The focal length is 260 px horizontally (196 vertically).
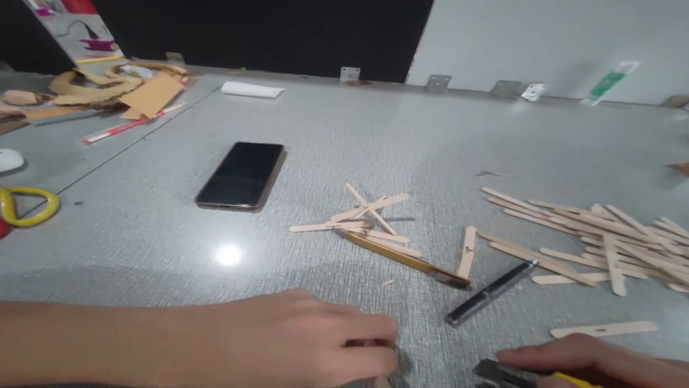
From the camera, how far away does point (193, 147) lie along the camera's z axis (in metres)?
0.39

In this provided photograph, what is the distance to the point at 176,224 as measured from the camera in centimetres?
26.6

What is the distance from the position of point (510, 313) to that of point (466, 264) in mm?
59

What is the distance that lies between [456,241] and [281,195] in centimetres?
21.3

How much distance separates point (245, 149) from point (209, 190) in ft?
0.35

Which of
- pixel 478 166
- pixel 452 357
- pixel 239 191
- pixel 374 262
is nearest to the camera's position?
pixel 452 357

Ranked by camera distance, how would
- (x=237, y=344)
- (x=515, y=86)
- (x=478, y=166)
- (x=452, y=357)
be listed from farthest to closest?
(x=515, y=86), (x=478, y=166), (x=452, y=357), (x=237, y=344)

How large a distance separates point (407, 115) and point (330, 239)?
15.92 inches

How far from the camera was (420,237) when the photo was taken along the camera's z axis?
290 millimetres

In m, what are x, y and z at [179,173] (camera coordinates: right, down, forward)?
(-0.229, -0.037, 0.338)

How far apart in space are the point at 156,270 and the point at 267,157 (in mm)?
230

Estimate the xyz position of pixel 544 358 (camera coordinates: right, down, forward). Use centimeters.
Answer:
(10.9, 12.0, 14.8)

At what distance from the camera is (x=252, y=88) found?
584 millimetres

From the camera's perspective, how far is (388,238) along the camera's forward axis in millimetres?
283

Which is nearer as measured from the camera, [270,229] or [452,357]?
[452,357]

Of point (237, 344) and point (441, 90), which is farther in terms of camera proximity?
point (441, 90)

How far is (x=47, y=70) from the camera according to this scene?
557 mm

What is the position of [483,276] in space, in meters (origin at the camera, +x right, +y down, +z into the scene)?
(0.132, 0.106, 0.258)

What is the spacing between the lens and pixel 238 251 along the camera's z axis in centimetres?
24.8

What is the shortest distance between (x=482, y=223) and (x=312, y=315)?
9.87 inches

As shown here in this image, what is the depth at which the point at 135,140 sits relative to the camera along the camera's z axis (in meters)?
0.39

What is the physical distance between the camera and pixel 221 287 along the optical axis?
8.49 inches

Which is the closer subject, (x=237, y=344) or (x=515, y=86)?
(x=237, y=344)
